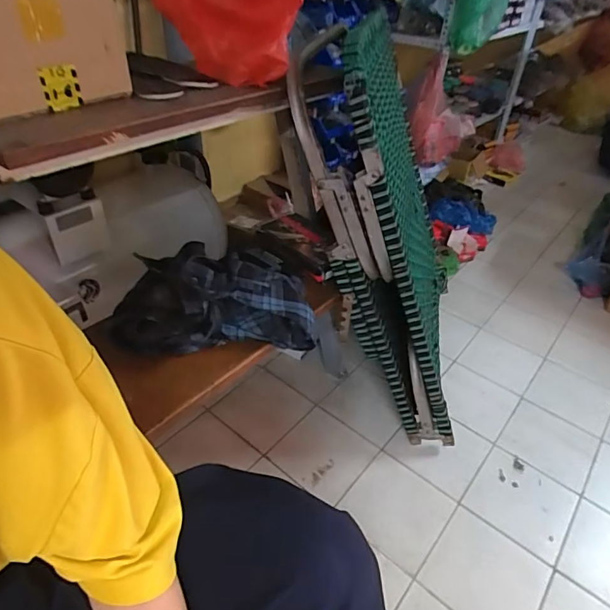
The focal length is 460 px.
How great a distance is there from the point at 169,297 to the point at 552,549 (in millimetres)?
929

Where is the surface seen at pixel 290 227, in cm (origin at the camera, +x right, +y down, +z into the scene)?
(-3.4, -18.4, 107.5)

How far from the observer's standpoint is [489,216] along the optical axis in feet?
6.543

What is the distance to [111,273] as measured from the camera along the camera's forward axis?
1072mm

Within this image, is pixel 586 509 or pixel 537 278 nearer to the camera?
pixel 586 509

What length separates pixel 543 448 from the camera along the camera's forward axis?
1177 millimetres

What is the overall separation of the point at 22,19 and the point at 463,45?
64.88 inches

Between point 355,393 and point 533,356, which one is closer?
point 355,393

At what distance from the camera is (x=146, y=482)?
37.1cm

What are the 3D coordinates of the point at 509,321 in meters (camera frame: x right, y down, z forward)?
(0.704, 0.054, 1.590)

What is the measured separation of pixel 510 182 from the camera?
8.711ft

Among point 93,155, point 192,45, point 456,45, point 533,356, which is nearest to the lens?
point 93,155

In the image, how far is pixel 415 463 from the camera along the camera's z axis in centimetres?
112.1

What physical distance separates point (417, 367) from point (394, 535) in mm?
353

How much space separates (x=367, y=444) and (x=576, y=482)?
49.1 centimetres

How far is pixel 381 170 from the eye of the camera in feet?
2.463

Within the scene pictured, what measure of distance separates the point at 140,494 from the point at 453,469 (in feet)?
3.028

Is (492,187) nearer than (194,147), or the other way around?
(194,147)

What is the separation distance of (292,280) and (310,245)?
202 millimetres

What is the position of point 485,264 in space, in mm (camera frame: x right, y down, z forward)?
(740, -169, 1885)

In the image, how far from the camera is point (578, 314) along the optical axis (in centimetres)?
167.4

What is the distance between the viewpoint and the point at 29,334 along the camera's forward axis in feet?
0.804

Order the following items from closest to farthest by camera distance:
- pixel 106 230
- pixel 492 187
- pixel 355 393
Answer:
1. pixel 106 230
2. pixel 355 393
3. pixel 492 187
